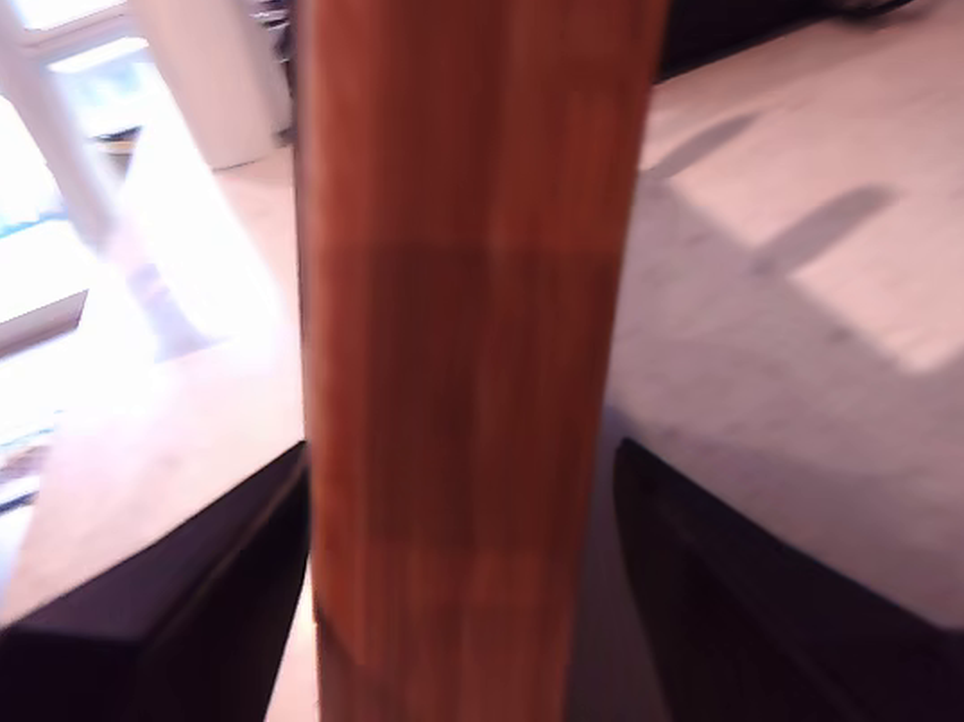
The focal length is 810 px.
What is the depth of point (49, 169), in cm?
272.1
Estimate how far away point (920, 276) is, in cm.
34.8
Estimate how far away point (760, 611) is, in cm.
8.2
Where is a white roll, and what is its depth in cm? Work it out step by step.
Pixel: (210, 42)
Opposite edges: (158, 65), (253, 19)
Size in the image = sqrt((253 - 158)**2 + (65 - 19)**2) = 106 px
True size ~ 9.9 cm
Depth = focal length * true size / size in the image = 810 * 9.9 / 106 = 75.7 cm
